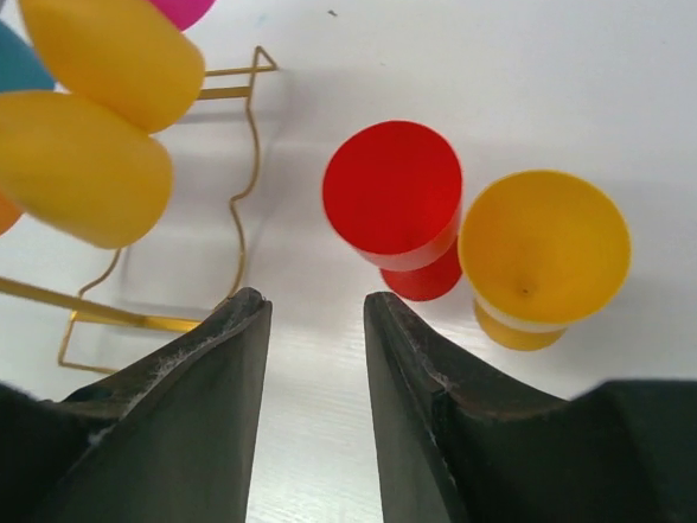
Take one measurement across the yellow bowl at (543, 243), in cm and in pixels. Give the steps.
True size ≈ 8.5 cm
Opposite edges: (521, 172), (568, 325)
Size in pixels = √((568 − 521)² + (325 − 172)²) = 160 px
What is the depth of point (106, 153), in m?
0.288
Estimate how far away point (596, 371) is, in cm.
38.2
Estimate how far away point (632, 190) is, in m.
0.410
